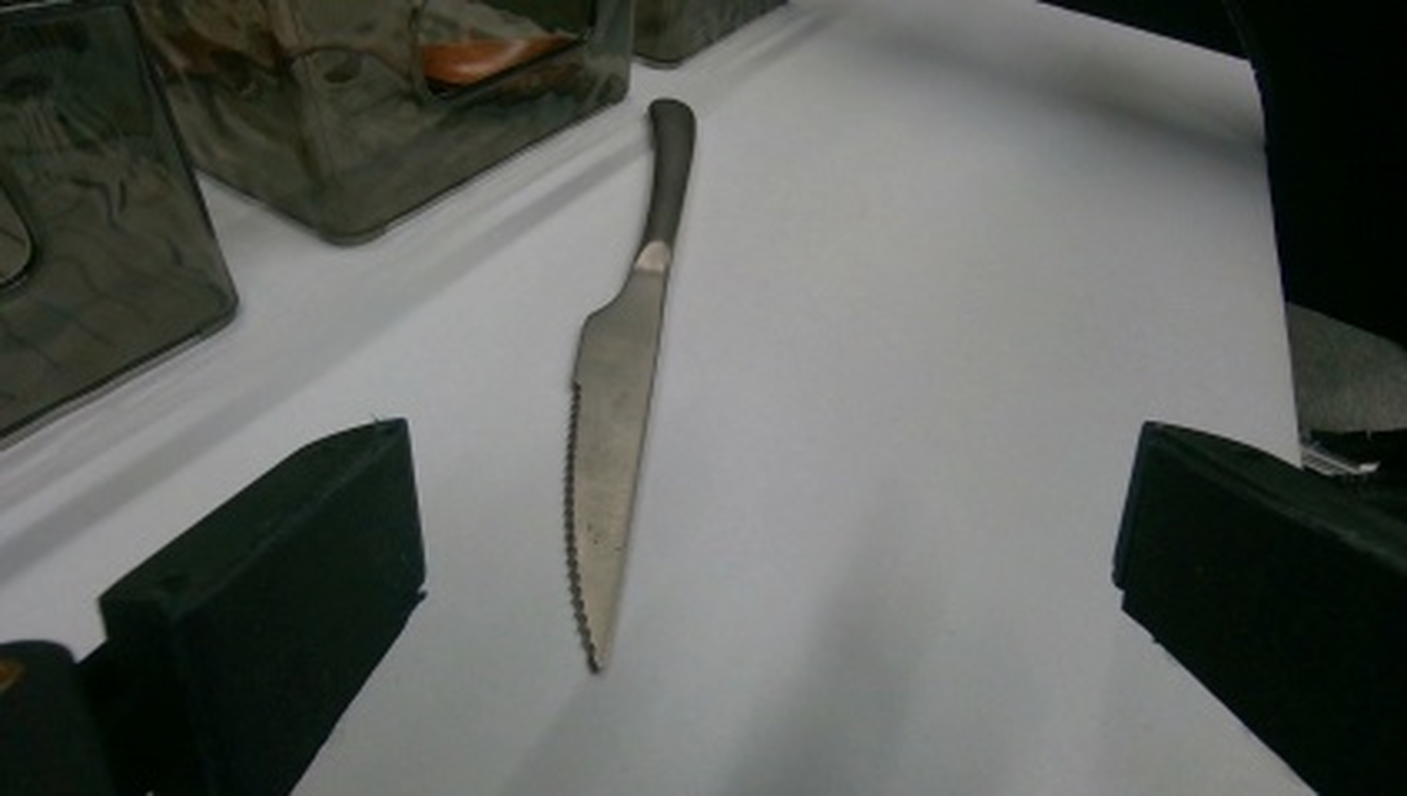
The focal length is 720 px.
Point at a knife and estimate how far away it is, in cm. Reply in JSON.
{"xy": [618, 349], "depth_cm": 19.1}
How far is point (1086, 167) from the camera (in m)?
0.318
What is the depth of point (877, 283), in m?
0.234
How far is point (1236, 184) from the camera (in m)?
0.327
